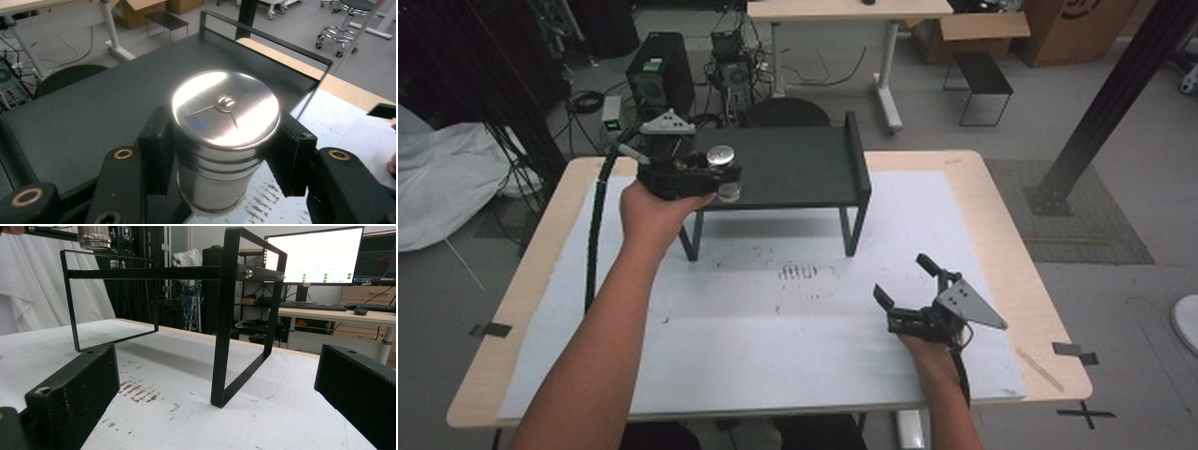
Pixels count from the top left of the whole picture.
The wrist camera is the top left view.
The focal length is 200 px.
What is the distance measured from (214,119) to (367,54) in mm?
2637

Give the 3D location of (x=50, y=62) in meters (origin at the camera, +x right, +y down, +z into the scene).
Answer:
(-1.230, -0.412, 1.678)

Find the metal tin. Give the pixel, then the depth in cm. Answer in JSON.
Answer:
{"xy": [222, 140], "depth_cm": 5.7}

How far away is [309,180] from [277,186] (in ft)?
0.913

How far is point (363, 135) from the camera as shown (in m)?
0.401

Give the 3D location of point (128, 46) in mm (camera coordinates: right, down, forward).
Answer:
(-669, -625, 1938)

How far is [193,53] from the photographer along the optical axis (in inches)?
11.74

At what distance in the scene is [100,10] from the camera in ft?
4.920

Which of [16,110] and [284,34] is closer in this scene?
[16,110]

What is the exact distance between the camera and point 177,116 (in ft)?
0.202

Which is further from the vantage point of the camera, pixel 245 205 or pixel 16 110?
pixel 245 205

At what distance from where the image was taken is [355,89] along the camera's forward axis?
1.748ft

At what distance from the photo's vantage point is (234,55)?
0.988 feet

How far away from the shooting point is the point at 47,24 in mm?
1306

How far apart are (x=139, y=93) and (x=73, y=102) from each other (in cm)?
7.0

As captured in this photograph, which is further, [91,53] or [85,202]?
[91,53]

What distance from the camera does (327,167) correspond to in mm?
61

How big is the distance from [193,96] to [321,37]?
8.134 feet
